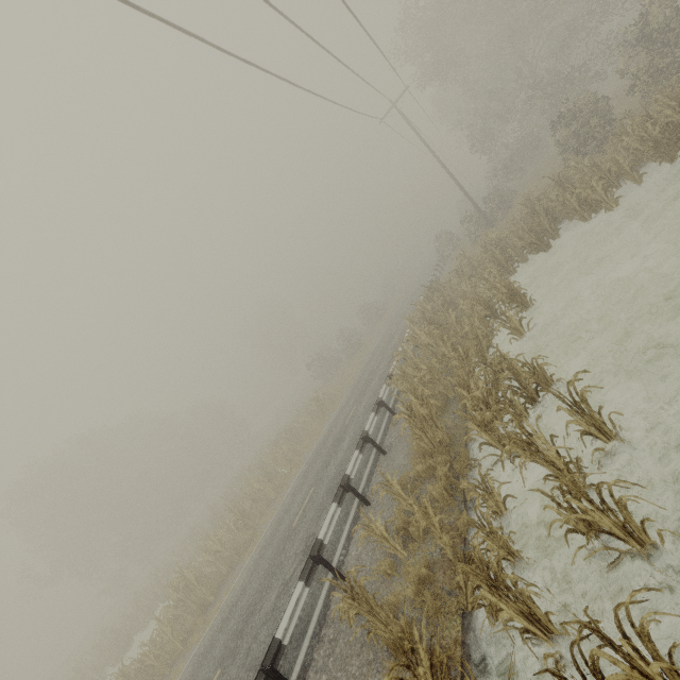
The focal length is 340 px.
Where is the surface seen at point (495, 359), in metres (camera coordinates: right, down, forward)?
(3.57, 0.45, 7.81)

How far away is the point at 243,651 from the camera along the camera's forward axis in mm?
8125

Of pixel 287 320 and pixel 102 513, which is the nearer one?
pixel 102 513

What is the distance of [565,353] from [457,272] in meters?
9.46

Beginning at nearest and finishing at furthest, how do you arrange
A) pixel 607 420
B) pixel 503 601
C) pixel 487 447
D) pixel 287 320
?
pixel 503 601, pixel 607 420, pixel 487 447, pixel 287 320

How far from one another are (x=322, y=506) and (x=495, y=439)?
6.82 metres

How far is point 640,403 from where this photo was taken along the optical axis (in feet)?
19.1

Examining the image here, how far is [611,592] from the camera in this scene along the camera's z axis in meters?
4.20

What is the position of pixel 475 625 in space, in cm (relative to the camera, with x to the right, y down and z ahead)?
(188, 397, 473)

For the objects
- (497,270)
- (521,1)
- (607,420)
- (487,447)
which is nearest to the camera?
(607,420)

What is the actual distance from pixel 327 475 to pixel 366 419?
9.65 feet

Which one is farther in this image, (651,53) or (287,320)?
(287,320)

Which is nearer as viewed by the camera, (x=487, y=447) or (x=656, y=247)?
(x=487, y=447)

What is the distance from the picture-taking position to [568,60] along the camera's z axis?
23.3 metres

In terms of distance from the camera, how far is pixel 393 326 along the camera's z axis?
29578mm

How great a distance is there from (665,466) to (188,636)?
16.5 m

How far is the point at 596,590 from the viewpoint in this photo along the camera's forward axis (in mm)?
4340

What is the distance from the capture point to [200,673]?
920 cm

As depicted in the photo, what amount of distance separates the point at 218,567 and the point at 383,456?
1023cm

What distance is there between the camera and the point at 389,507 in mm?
8273

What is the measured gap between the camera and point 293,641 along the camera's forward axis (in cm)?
698

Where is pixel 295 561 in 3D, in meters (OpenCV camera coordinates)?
(-1.25, 6.26, 9.61)
